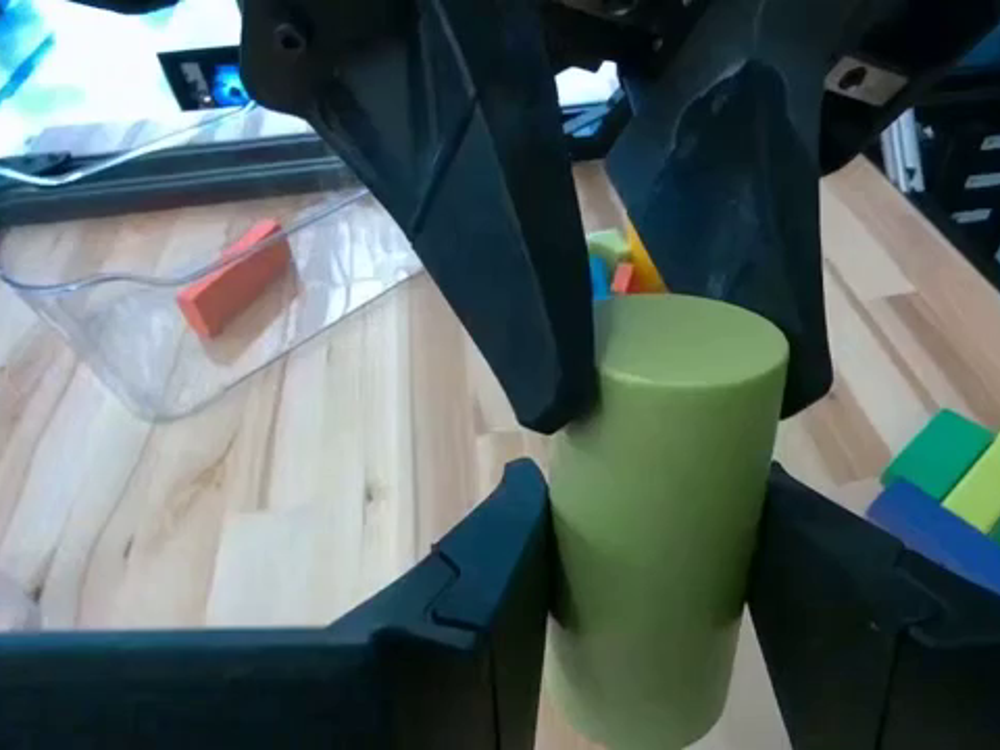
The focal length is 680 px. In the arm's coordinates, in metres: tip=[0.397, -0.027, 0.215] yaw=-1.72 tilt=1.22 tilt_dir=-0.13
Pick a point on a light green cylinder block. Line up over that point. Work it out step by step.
Light green cylinder block: at (659, 471)
Going straight down, the gripper lands at: (642, 499)
Offset right in the picture ≈ 0.001 m
Offset up in the picture ≈ -0.018 m (measured parallel to the ground, though from here the point appears above the landing spot)
Picture right, in the arm's axes = (cos(yaw), sin(yaw)) = (cos(-1.72), sin(-1.72)) = (-0.149, -0.989)
Picture up, in the arm's axes = (-sin(yaw), cos(yaw)) = (0.989, -0.149)
Move = offset right · picture right + offset up · picture up = 0.001 · (-0.149, -0.989) + (-0.018) · (0.989, -0.149) = (-0.018, 0.002) m
Target = tip + move = (0.397, -0.027) + (-0.018, 0.002) = (0.379, -0.025) m
Length of the move = √((-0.018)² + 0.002²) = 0.018 m
Lined up before the move (within 0.02 m)? 0.018 < 0.02, so yes
